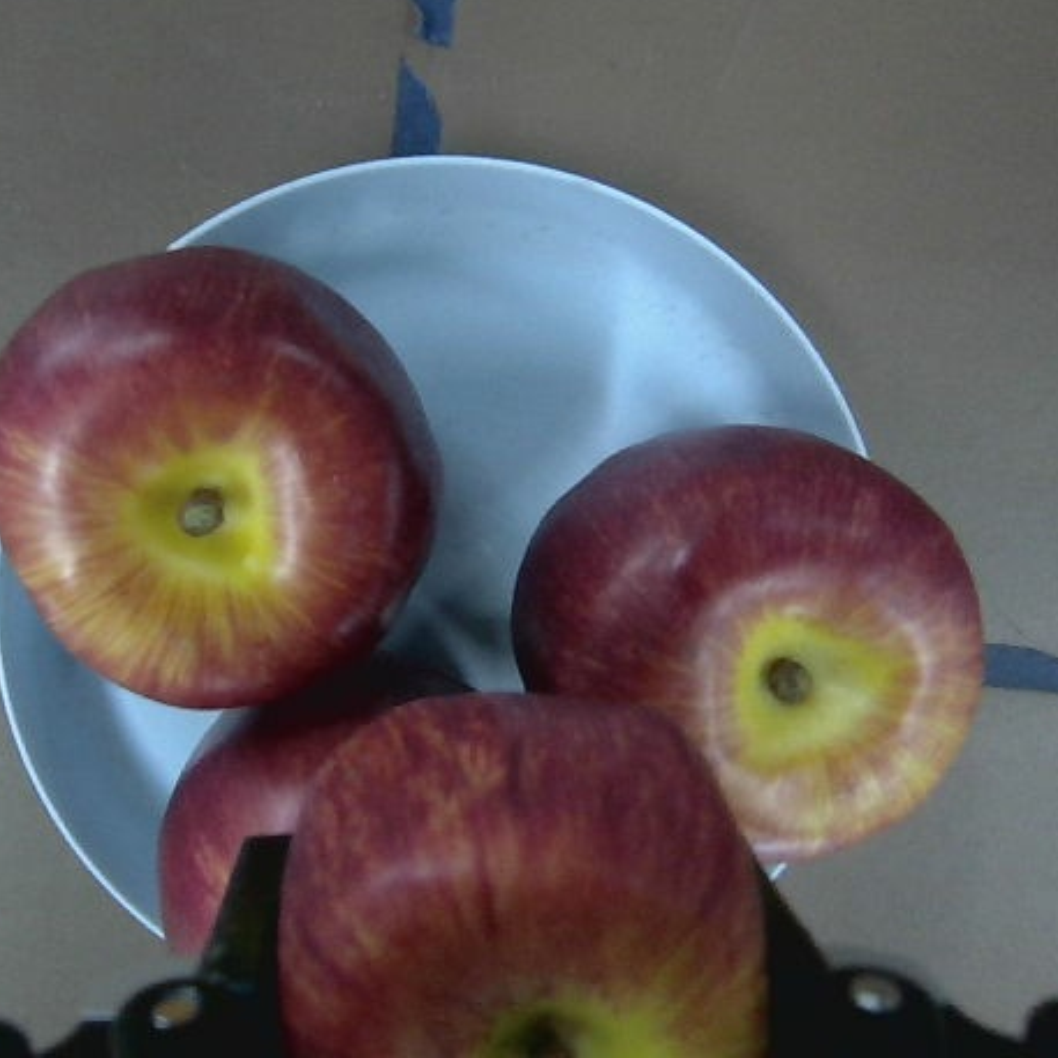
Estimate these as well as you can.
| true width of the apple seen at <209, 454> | 2.7 inches |
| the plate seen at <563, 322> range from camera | 8.8 inches |
